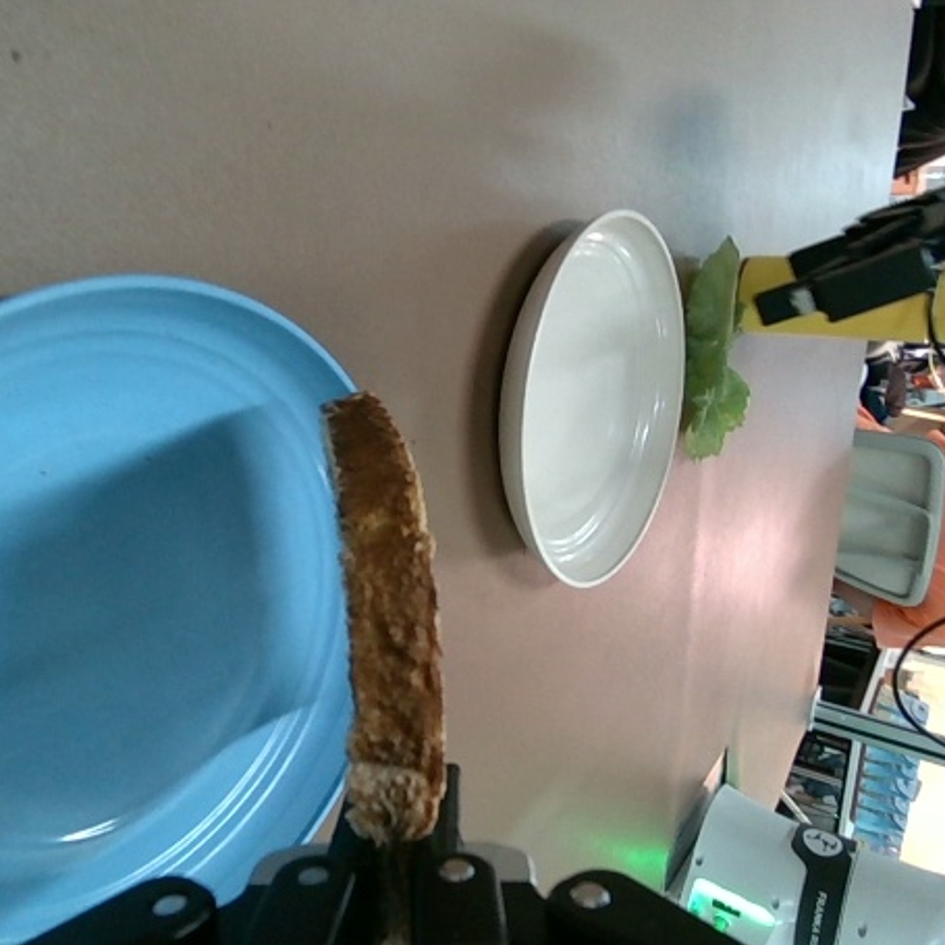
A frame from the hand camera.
Would turning the camera right reduce the error in centring the blue plate at pixel 69,649?
no
Which side of the frame should the arm head for if it wants to avoid the blue plate at pixel 69,649: left or right?
right
